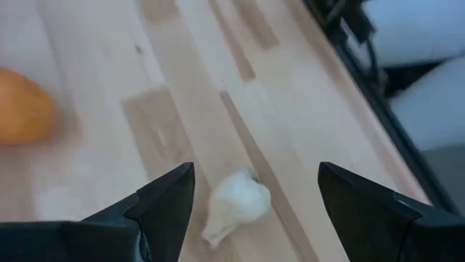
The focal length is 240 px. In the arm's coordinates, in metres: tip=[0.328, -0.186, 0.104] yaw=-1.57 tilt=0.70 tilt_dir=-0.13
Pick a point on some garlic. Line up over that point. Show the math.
Garlic: pixel (240, 203)
Going straight down, the gripper lands at: (238, 190)
Offset right in the image ≈ 0.002 m
Offset up in the image ≈ -0.009 m
Image right, in the arm's axes = (cos(yaw), sin(yaw)) = (cos(-1.57), sin(-1.57)) = (0.001, -1.000)
Image up, in the arm's axes = (-sin(yaw), cos(yaw)) = (1.000, 0.001)
Move = offset right × image right + offset up × image up = 0.002 × (0.001, -1.000) + (-0.009) × (1.000, 0.001) = (-0.009, -0.002) m
Target = tip + move = (0.328, -0.186) + (-0.009, -0.002) = (0.319, -0.188) m
Length of the move = √((-0.009)² + (-0.002)²) = 0.009 m
Lined up before the move (within 0.02 m)? 0.009 < 0.02, so yes
